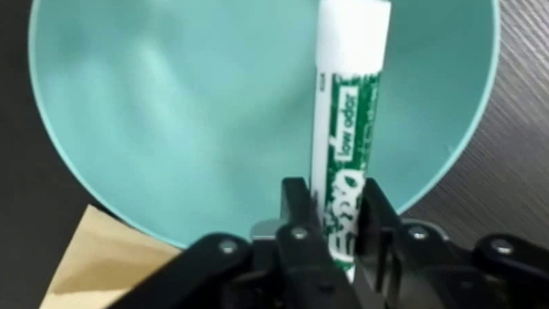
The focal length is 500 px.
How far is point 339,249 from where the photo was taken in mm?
160

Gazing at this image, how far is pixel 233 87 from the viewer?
0.248 m

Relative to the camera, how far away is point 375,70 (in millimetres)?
138

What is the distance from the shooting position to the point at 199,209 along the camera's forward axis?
0.229 meters

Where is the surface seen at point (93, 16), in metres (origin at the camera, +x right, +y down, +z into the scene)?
(-0.067, -0.051, 0.181)

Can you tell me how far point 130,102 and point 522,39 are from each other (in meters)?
0.190

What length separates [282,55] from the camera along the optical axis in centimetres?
24.4

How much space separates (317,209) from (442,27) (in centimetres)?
9.7

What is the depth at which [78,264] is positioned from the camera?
1.006ft

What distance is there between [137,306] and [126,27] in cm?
14.1

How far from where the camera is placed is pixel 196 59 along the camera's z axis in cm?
23.7

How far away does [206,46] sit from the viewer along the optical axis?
235mm

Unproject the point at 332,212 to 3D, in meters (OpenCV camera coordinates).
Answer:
(0.018, 0.018, 0.155)

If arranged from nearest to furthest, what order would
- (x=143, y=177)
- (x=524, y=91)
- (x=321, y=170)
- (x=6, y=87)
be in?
1. (x=321, y=170)
2. (x=143, y=177)
3. (x=6, y=87)
4. (x=524, y=91)

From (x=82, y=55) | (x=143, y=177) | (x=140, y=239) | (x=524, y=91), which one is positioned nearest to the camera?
(x=82, y=55)

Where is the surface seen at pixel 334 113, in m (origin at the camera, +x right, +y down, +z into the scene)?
(0.017, -0.012, 0.143)

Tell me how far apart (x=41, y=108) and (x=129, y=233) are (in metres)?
0.143

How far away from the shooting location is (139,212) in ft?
0.662

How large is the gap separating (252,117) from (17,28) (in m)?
0.120

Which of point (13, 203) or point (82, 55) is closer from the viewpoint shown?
point (82, 55)

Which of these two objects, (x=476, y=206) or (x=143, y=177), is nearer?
(x=143, y=177)

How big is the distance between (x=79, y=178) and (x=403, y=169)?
5.34 inches

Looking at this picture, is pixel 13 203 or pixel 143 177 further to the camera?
pixel 13 203
